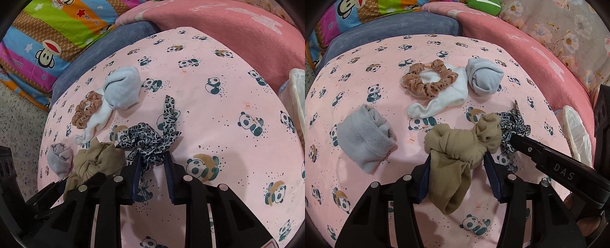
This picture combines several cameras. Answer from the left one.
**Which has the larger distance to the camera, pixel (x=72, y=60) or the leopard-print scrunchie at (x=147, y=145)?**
Pixel (x=72, y=60).

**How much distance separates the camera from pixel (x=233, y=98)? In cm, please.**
~11.9cm.

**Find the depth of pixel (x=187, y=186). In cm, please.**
~7.1cm.

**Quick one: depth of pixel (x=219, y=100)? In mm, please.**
~126mm.

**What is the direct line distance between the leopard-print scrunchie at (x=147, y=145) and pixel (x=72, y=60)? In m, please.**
~0.907m.

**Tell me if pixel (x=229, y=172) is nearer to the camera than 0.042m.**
Nope.

